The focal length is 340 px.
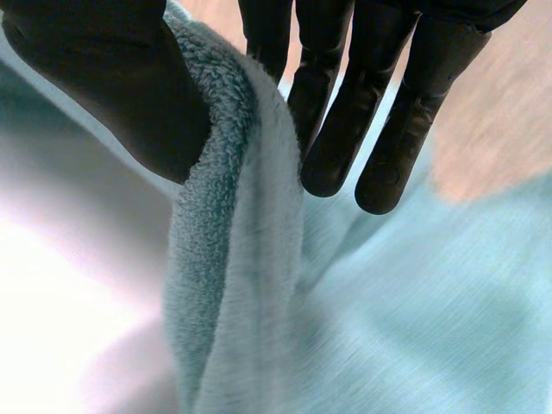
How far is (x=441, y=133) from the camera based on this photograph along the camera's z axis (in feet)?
1.883

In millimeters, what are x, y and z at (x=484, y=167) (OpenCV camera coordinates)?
(343, -59, 548)

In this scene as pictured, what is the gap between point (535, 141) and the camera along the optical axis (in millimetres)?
509

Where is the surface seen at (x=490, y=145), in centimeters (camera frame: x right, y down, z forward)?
(34.8, -9.4, 53.9)

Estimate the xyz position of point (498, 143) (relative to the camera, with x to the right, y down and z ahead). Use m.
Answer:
(0.358, -0.096, 0.533)

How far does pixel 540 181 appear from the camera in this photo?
0.508 meters

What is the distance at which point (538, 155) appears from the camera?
50.9cm

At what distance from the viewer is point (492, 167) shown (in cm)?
54.2

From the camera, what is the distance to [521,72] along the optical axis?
1.664 feet

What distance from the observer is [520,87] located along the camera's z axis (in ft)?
1.673

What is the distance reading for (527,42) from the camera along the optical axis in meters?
0.499

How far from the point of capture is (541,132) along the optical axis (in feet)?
1.654
